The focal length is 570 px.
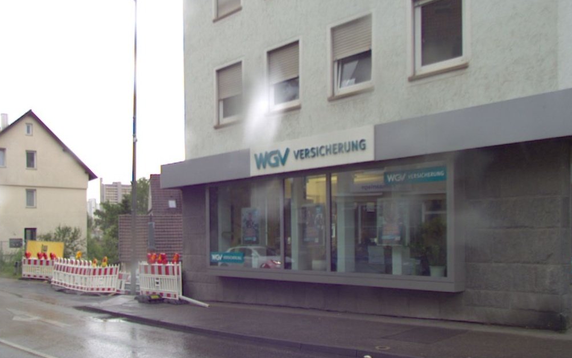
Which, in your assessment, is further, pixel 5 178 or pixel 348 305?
pixel 5 178

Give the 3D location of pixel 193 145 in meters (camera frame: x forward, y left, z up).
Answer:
(15.90, 2.61, 0.93)

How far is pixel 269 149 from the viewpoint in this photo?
12905 millimetres

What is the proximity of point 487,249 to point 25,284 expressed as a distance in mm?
22940

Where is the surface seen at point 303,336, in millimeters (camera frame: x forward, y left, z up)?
(9742, -301, -2620)

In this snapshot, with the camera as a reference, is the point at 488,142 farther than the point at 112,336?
No

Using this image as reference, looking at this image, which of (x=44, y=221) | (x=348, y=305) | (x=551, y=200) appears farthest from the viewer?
(x=44, y=221)

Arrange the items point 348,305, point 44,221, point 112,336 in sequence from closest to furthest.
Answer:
point 348,305 → point 112,336 → point 44,221

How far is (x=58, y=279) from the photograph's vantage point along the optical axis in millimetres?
22651

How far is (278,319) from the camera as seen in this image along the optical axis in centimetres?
1180

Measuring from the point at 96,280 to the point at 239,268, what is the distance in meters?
6.25

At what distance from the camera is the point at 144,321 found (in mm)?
12198

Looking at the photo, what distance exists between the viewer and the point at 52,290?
22735 mm

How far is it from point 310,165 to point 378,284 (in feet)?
8.96

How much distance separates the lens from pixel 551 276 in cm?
955

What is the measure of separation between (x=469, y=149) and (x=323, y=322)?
158 inches

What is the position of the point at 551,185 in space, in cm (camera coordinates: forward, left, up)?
(965, -405, -14)

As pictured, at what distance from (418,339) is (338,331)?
159cm

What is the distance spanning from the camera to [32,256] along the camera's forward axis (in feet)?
91.5

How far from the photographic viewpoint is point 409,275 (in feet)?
35.2

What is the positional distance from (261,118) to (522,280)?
6855 millimetres

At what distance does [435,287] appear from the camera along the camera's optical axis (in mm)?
10375

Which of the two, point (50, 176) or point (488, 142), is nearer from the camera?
point (488, 142)
